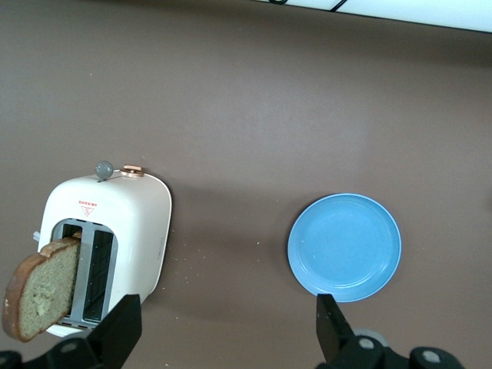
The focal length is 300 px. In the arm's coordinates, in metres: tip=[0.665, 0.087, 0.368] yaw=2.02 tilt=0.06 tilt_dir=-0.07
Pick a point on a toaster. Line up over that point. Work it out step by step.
Toaster: at (108, 239)
Going straight down, the gripper lands at: (249, 193)
Gap right in the picture ≈ -0.188 m
Gap up in the picture ≈ -0.039 m
Picture right, in the arm's axes = (cos(yaw), sin(yaw)) = (cos(2.02), sin(2.02)) = (-0.434, 0.901)
Picture up, in the arm's axes = (-sin(yaw), cos(yaw)) = (-0.901, -0.434)
Move = gap right × picture right + gap up × picture up = -0.188 × (-0.434, 0.901) + (-0.039) × (-0.901, -0.434) = (0.117, -0.152) m
Target = tip + move = (0.665, 0.087) + (0.117, -0.152) = (0.782, -0.065) m
Distance to move = √(0.117² + (-0.152)²) = 0.192 m
Lined up already (within 0.02 m)? 0.192 ≥ 0.02, so no
